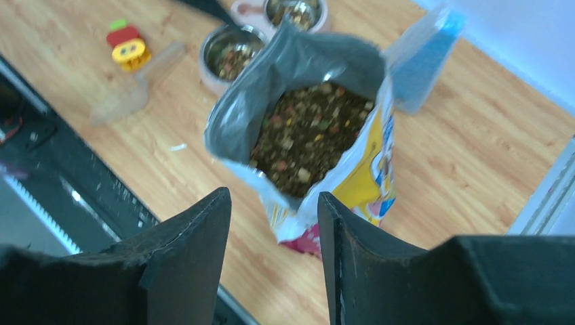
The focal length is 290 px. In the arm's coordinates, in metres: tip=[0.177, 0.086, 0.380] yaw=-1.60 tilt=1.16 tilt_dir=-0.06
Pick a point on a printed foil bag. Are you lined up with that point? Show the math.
Printed foil bag: pixel (304, 59)
Going straight down, the gripper lands at: (270, 231)
Gap right in the picture ≈ 0.037 m
Gap up in the picture ≈ 0.183 m
Picture right, in the arm's axes = (cos(yaw), sin(yaw)) = (cos(-1.60), sin(-1.60)) = (-0.029, -1.000)
Picture up, in the arm's axes = (-sin(yaw), cos(yaw)) = (1.000, -0.029)
Move = gap right × picture right + gap up × picture up = 0.037 × (-0.029, -1.000) + 0.183 × (1.000, -0.029) = (0.182, -0.042) m
New position = tip + move = (0.177, 0.086) + (0.182, -0.042) = (0.359, 0.044) m
Distance to move = √(0.182² + (-0.042)²) = 0.187 m
Lined up (within 0.02 m)? 0.187 ≥ 0.02, so no
